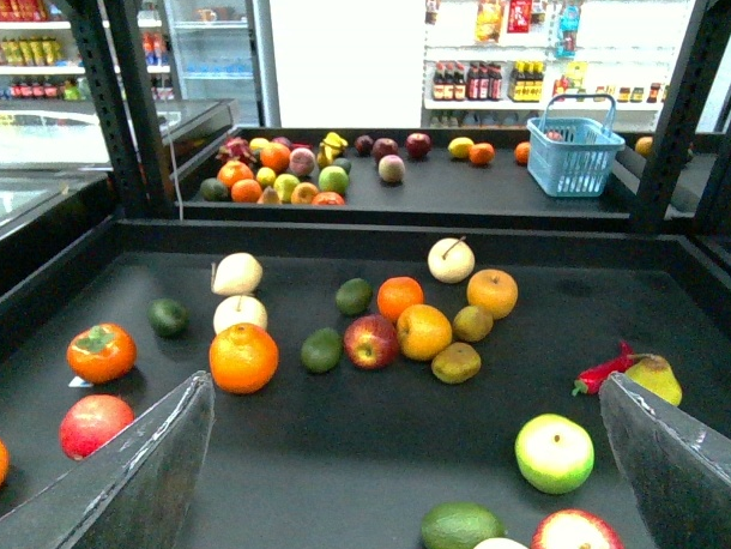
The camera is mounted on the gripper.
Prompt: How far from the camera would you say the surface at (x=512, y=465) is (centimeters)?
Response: Looks like 57.0 cm.

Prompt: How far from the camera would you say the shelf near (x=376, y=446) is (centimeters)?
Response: Looks like 59.7 cm.

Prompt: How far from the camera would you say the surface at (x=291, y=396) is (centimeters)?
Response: Looks like 67.3 cm.

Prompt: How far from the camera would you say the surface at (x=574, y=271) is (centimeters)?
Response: Looks like 97.4 cm.

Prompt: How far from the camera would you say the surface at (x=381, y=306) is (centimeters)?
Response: Looks like 81.0 cm.

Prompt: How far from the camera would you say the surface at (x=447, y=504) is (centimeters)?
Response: Looks like 49.2 cm.

